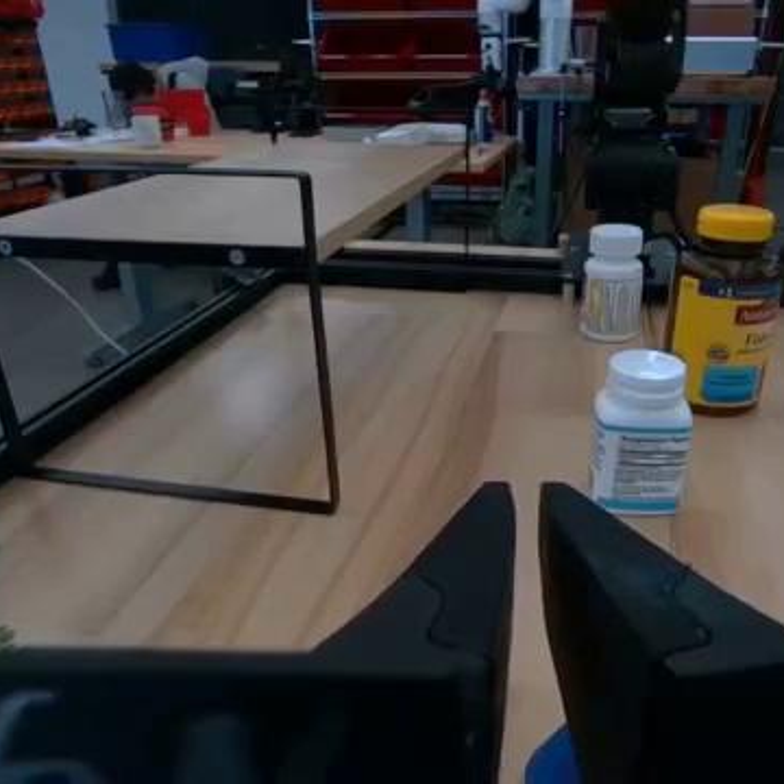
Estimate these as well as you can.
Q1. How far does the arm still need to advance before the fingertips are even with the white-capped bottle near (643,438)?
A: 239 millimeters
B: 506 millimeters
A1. A: 239 millimeters

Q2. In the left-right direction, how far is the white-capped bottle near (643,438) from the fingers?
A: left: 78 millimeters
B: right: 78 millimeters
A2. B: right: 78 millimeters

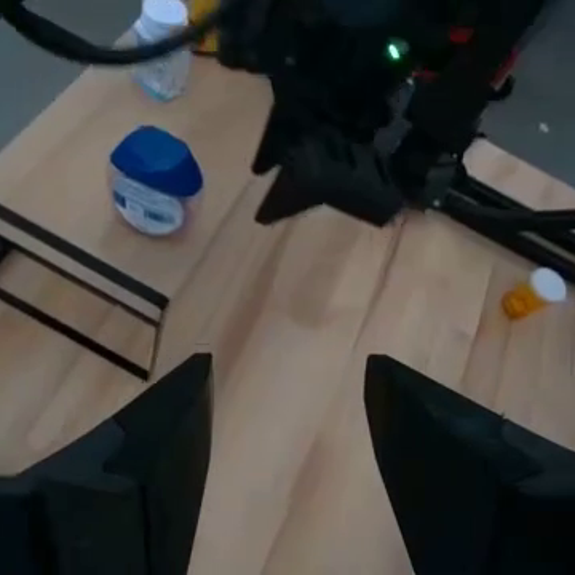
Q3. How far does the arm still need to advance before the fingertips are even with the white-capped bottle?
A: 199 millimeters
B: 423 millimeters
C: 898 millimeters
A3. B: 423 millimeters

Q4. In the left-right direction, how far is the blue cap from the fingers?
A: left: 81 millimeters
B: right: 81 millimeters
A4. A: left: 81 millimeters

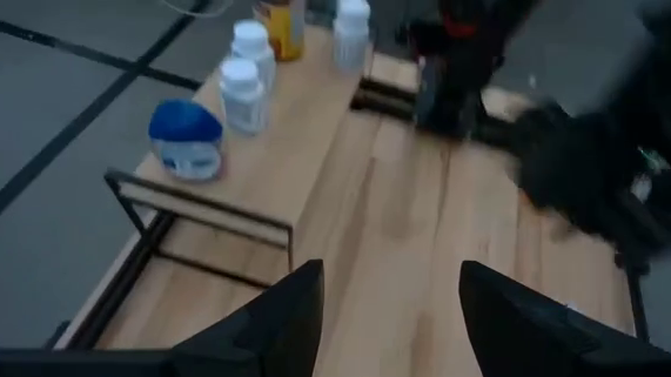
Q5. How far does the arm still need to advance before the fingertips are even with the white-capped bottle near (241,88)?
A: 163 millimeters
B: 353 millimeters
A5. B: 353 millimeters

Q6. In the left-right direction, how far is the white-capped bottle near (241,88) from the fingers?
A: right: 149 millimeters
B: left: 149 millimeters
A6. B: left: 149 millimeters

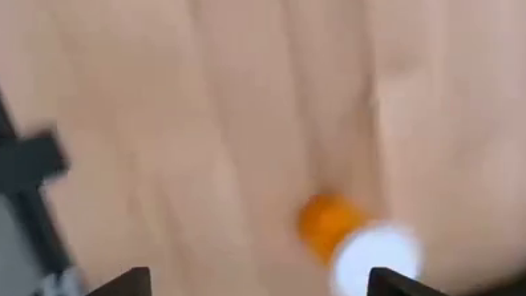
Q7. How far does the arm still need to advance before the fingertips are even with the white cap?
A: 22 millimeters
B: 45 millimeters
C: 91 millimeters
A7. C: 91 millimeters

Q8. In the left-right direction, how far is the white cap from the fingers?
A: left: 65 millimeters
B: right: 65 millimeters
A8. B: right: 65 millimeters

